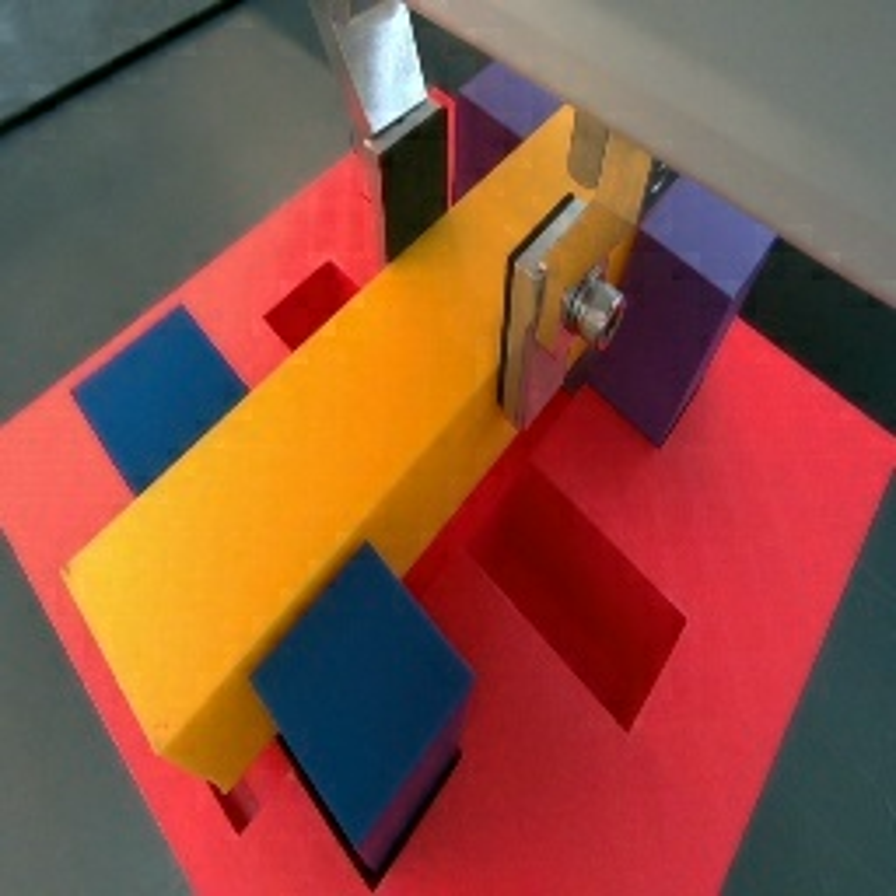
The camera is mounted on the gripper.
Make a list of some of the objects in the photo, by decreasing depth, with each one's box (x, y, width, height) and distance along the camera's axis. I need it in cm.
1. red board with slots: [0, 161, 896, 735]; 18.3 cm
2. purple block: [452, 63, 108, 137]; 17.5 cm
3. purple block: [588, 178, 186, 266]; 14.9 cm
4. blue block: [74, 308, 171, 186]; 12.5 cm
5. blue block: [252, 546, 220, 326]; 10.0 cm

